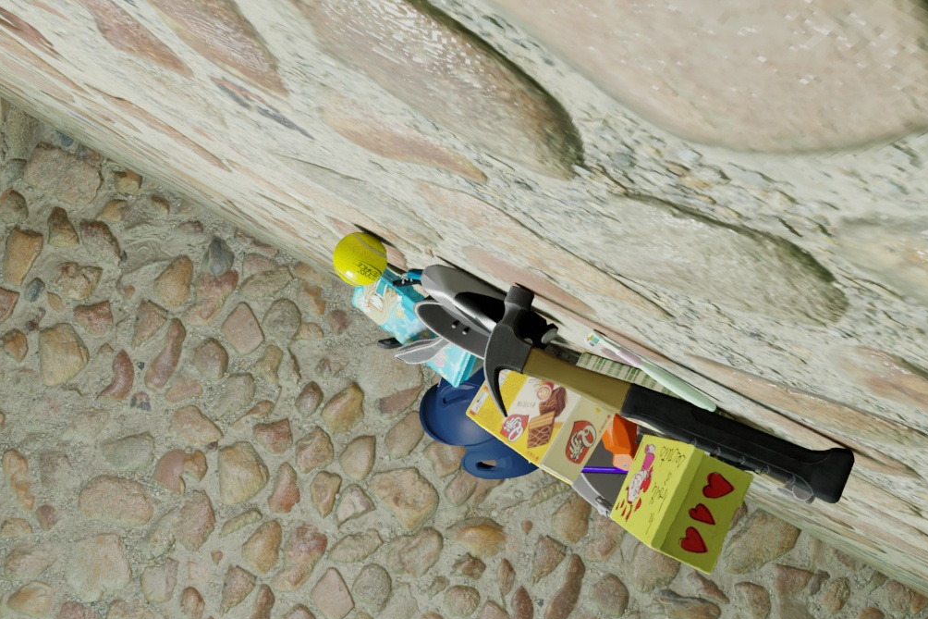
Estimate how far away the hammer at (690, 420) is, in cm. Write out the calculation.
Edges: (494, 326), (839, 499)
Actual size parallel to the image plane ≈ 34.6 cm
Size in pixels = √((839 − 494)² + (499 − 326)²) = 386 px
Focal length ≈ 850 px
Depth = focal length × actual size / size in pixels = 850 × 34.6 / 386 = 76.2 cm
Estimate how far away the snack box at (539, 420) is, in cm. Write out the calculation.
Edges: (481, 386), (594, 450)
Actual size parallel to the image plane ≈ 17.5 cm
Size in pixels = √((594 − 481)² + (450 − 386)²) = 130 px
Depth = focal length × actual size / size in pixels = 850 × 17.5 / 130 = 114.4 cm
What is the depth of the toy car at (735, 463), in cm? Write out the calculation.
Edges: (708, 454), (761, 473)
Actual size parallel to the image plane ≈ 8.1 cm
Size in pixels = √((761 − 708)² + (473 − 454)²) = 56 px
Depth = focal length × actual size / size in pixels = 850 × 8.1 / 56 = 122.9 cm
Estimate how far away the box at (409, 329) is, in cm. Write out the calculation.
Edges: (355, 287), (468, 378)
Actual size parallel to the image plane ≈ 22.8 cm
Size in pixels = √((468 − 355)² + (378 − 287)²) = 145 px
Depth = focal length × actual size / size in pixels = 850 × 22.8 / 145 = 133.7 cm
